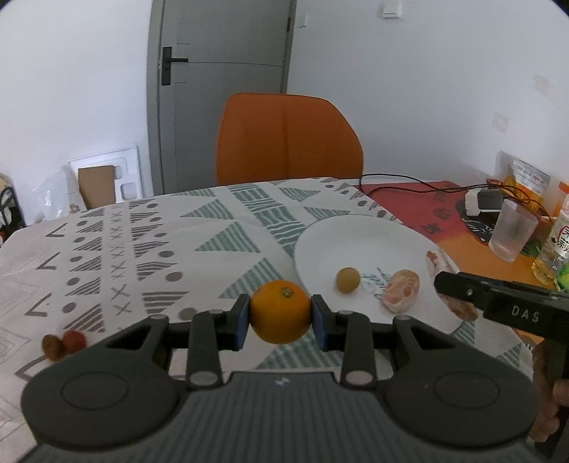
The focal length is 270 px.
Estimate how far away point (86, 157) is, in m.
1.191
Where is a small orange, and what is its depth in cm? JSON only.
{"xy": [280, 312], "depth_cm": 12.7}
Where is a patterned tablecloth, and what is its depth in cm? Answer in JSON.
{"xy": [142, 249], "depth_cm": 29.7}
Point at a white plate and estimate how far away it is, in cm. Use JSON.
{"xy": [356, 242], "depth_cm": 33.1}
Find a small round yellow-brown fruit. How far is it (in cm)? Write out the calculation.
Location: (347, 280)
Edge pixels: (348, 267), (348, 294)
Size in the image = 294 - 267 = 27 px
True size ≈ 2.8 cm
Depth = focal length · true size / size in the image = 270 · 2.8 / 27 = 28.0 cm
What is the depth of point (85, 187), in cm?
122.9
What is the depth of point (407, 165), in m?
0.921
